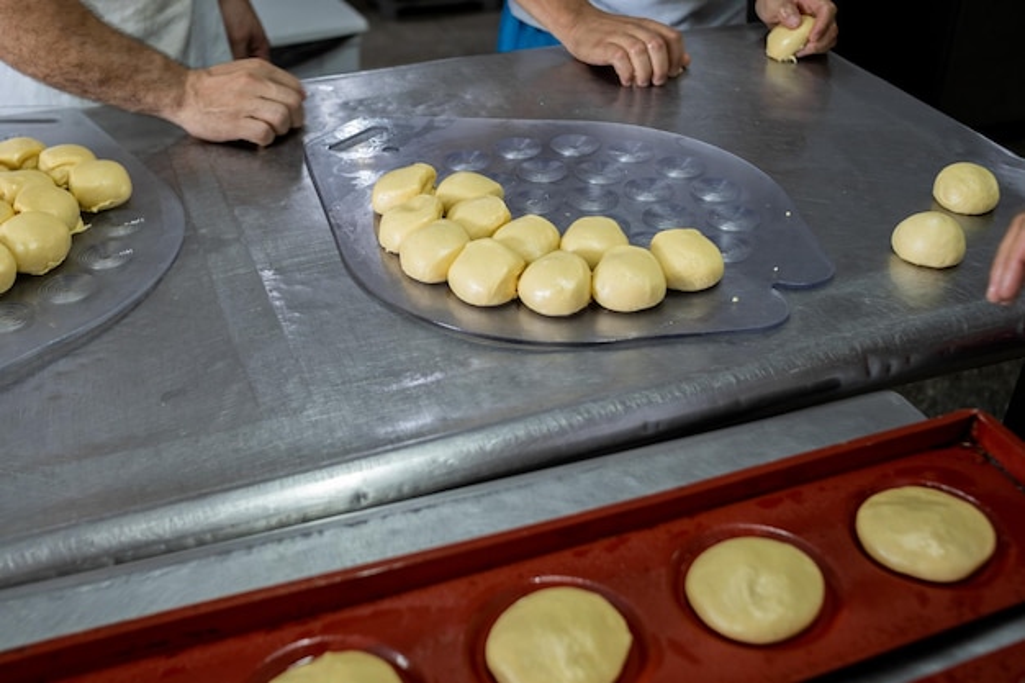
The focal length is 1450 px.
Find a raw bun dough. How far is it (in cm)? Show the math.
Location: (755, 588)
Endpoints: (685, 582), (824, 597)
Size in pixels = sqrt((824 - 685)^2 + (597 - 582)^2) = 140 px
Physical size: about 8.4 cm
Depth = focal length * physical size / size in pixels = 1450 * 8.4 / 140 = 87.0 cm
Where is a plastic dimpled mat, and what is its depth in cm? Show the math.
Location: (562, 197)
Endpoints: (311, 172), (827, 261)
Size in pixels = sqrt((827 - 311)^2 + (261 - 172)^2) = 524 px
Physical size: about 44.0 cm
Depth = focal length * physical size / size in pixels = 1450 * 44.0 / 524 = 121.8 cm
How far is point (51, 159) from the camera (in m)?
1.21
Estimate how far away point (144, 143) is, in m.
1.30
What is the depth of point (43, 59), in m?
1.25
